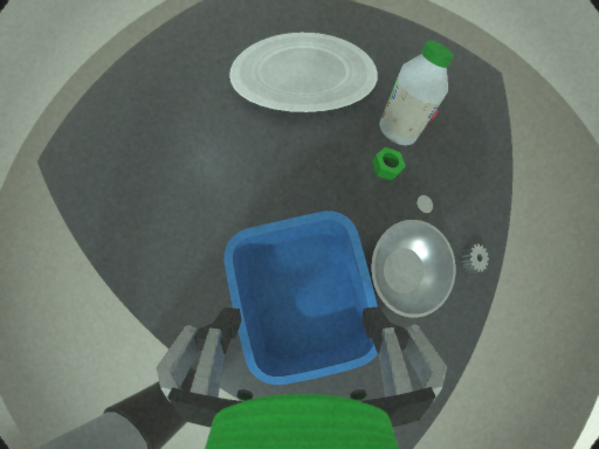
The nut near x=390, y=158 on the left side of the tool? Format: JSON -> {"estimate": false}
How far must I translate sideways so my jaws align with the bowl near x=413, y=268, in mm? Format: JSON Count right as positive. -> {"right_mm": 118}
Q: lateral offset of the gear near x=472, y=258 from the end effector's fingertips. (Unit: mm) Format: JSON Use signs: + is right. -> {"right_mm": 192}
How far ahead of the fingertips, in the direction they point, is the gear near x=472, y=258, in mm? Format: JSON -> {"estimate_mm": 78}
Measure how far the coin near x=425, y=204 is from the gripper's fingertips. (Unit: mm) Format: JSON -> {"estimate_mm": 198}
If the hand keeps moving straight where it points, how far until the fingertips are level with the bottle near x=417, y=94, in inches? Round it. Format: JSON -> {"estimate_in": 4}
